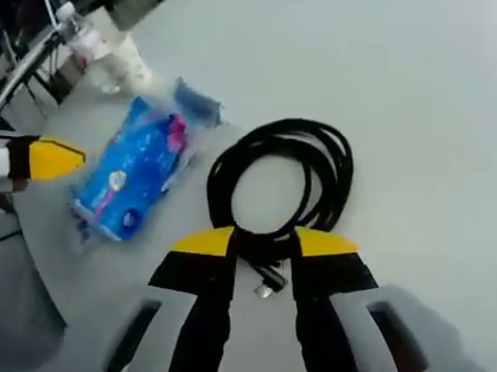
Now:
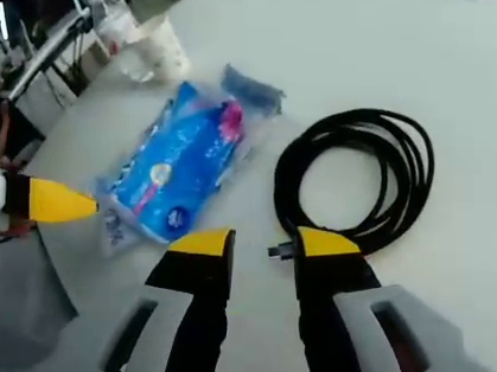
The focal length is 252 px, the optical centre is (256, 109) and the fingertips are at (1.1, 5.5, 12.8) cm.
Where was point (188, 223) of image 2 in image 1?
[139, 224]
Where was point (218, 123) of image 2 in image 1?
[167, 134]
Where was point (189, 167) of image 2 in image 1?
[140, 174]
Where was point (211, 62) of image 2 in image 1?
[169, 74]
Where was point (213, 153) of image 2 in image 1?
[161, 161]
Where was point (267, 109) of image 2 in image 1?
[208, 120]
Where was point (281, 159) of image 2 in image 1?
[214, 167]
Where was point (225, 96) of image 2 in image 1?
[174, 109]
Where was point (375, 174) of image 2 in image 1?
[300, 179]
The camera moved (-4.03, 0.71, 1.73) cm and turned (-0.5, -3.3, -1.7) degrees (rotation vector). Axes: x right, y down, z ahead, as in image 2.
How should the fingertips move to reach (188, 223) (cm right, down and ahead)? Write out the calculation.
In image 1: (139, 224)
Lens distortion: too large to triangulate
Depth by eye ≈ 16.7 cm
Right of the camera ≈ -5.1 cm
Down from the camera ≈ 8.4 cm
Offset = (right, down, depth) − fingertips = (-5.1, 8.4, 16.7) − (1.1, 5.5, 12.8) = (-6.2, 2.9, 3.9) cm
Between the fingers? no
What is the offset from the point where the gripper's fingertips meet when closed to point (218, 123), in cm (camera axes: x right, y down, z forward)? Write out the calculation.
In image 1: (167, 134)
Lens distortion: too large to triangulate
Depth by eye ≈ 21.8 cm
Right of the camera = (x − centre x) × depth / focal length = (218 − 256) × 21.8 / 252 = -3.3 cm
Down from the camera = (y − centre y) × depth / focal length = (123 − 109) × 21.8 / 252 = 1.2 cm
Offset = (right, down, depth) − fingertips = (-3.3, 1.2, 21.8) − (1.1, 5.5, 12.8) = (-4.4, -4.3, 9.0) cm
Between the fingers? no
